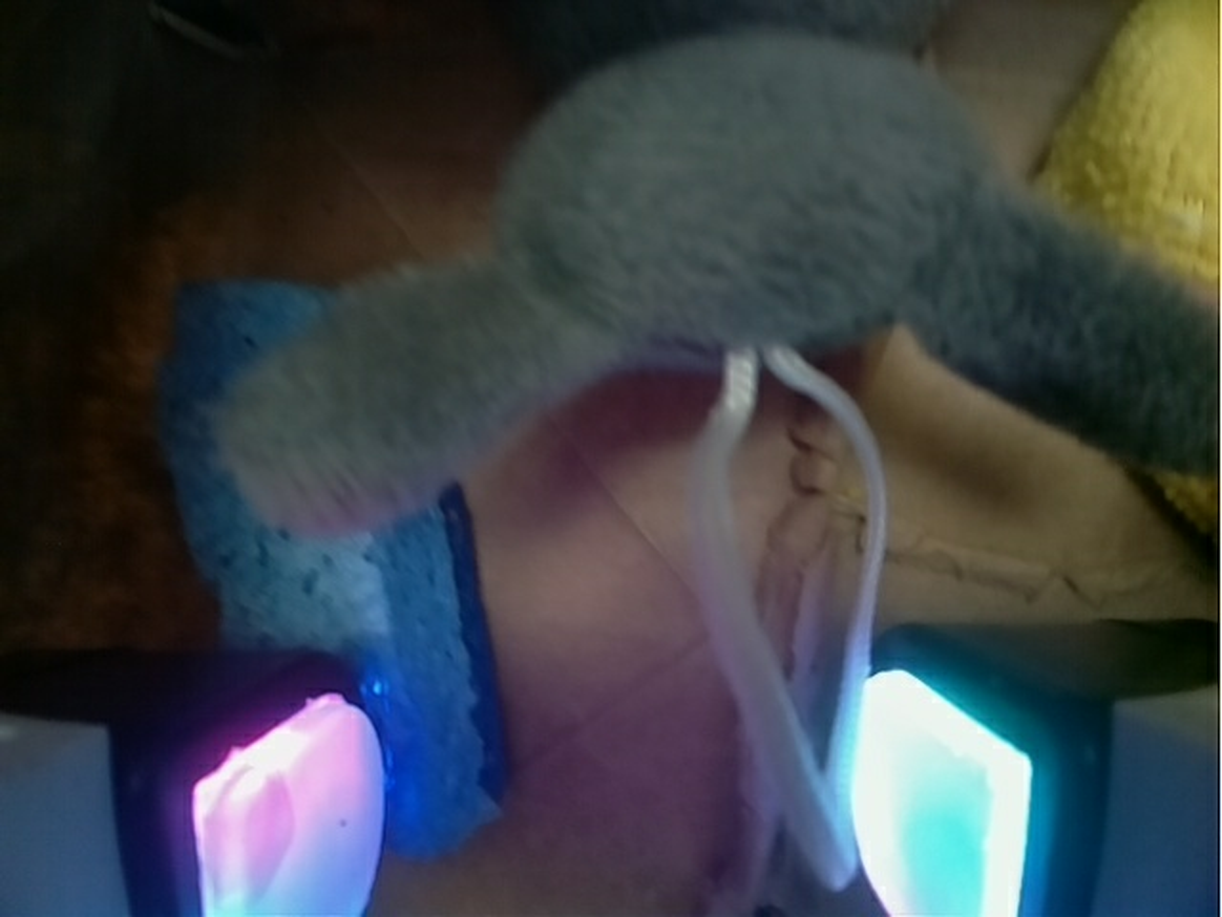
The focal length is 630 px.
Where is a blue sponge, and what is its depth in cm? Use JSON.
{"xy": [388, 600], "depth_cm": 6.8}
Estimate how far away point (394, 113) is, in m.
0.09
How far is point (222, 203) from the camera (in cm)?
8.9
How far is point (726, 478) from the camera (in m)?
0.08
